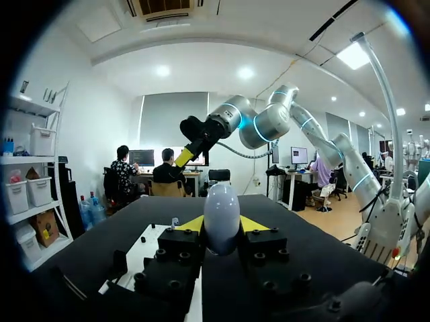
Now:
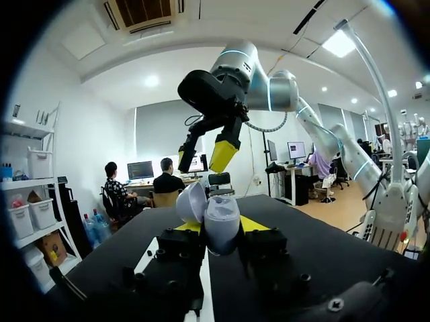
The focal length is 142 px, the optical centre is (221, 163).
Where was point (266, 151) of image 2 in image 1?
[268, 153]
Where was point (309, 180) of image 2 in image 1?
[308, 187]
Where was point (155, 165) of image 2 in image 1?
[156, 154]
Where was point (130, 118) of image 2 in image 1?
[137, 105]
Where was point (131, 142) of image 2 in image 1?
[135, 129]
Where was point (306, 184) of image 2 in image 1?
[304, 191]
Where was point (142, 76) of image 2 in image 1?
[154, 65]
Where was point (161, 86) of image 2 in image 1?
[172, 77]
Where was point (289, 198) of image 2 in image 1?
[286, 203]
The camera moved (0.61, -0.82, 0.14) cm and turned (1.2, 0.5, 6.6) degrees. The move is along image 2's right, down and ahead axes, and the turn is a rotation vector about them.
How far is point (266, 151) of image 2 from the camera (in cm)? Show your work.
Same point in image 1: (268, 153)
Lens distortion: small
Corrected for the turn = (268, 153) rotated by (-1.2, -0.5, -6.6) degrees = (265, 151)
Shift in x = 265 - 266 = -1 px, too small to triangulate
Depth ≈ 237.3 cm
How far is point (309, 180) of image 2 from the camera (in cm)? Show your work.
Same point in image 1: (308, 187)
Lens distortion: too large to triangulate
Depth ≈ 229.3 cm
